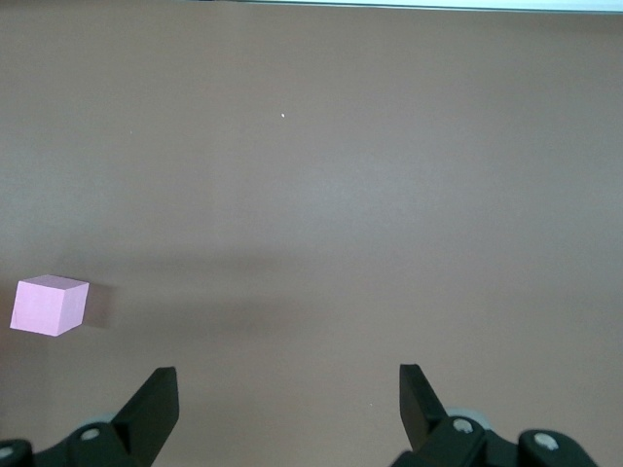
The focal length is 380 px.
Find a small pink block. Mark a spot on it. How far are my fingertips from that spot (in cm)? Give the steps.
Where the fingertips would meet: at (288, 372), depth ≈ 16.4 cm
Small pink block: at (51, 302), depth ≈ 48.6 cm
Forward = object depth − fingertip depth = 48.6 − 16.4 = 32.2 cm
Right of the fingertips ≈ -33.1 cm
Down from the fingertips ≈ 2.8 cm
Straight-line distance = √(forward² + right² + down²) = √(32.2² + (-33.1)² + 2.8²) = 46.3 cm
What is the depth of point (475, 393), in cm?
57.6
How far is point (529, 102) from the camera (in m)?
0.562
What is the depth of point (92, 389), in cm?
55.1
